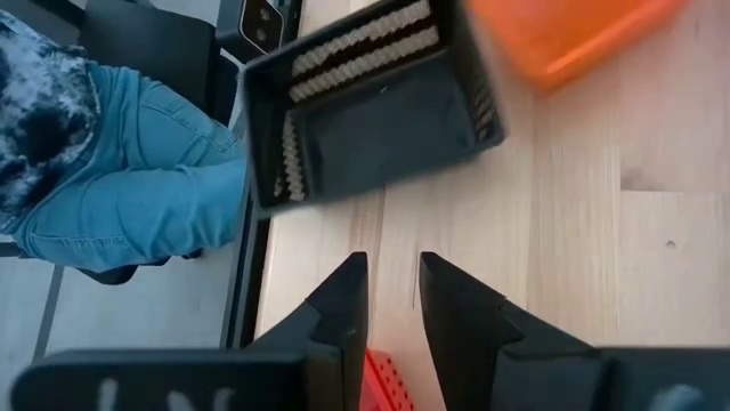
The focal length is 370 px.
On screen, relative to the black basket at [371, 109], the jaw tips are lower.
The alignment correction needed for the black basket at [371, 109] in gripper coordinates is 0.4 cm left and 2.7 cm up.
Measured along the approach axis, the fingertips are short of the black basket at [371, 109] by 18.9 cm.
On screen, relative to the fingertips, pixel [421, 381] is lower.
